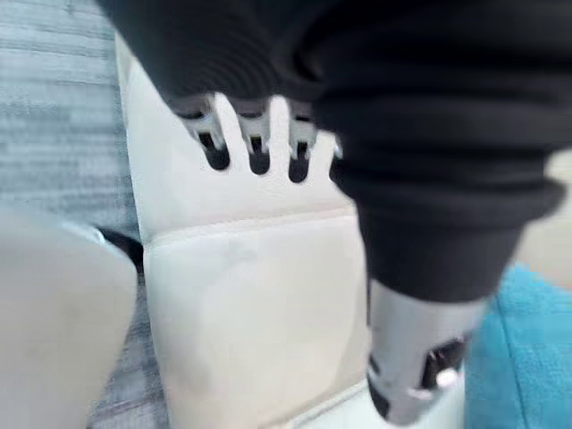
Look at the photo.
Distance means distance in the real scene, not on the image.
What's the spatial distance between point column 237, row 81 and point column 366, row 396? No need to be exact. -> 304 mm
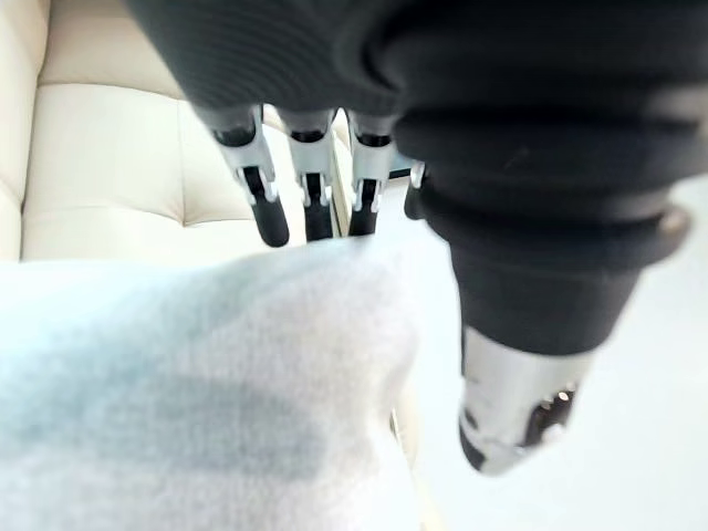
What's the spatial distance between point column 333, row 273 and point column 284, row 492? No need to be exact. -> 47 mm
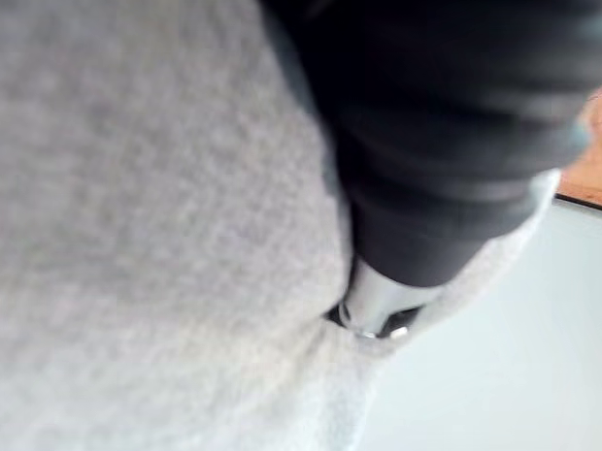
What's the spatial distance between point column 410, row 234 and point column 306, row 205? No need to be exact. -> 23 mm
